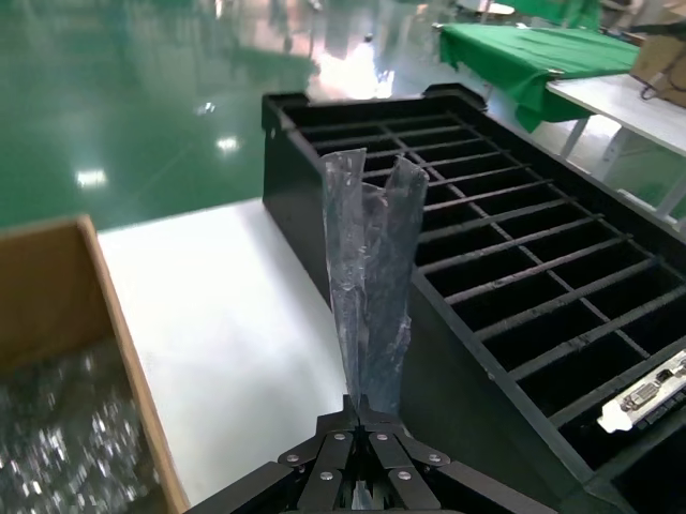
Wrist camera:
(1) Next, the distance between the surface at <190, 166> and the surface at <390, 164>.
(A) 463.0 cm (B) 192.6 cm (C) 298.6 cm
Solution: B
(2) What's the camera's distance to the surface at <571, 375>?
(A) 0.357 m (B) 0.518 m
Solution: A
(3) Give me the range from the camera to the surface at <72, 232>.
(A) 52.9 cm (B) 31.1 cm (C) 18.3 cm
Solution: B
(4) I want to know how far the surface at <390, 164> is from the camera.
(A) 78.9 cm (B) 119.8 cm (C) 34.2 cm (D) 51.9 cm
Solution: D
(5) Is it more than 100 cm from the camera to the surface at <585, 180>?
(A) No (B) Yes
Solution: A
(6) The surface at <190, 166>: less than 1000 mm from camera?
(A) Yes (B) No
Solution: B
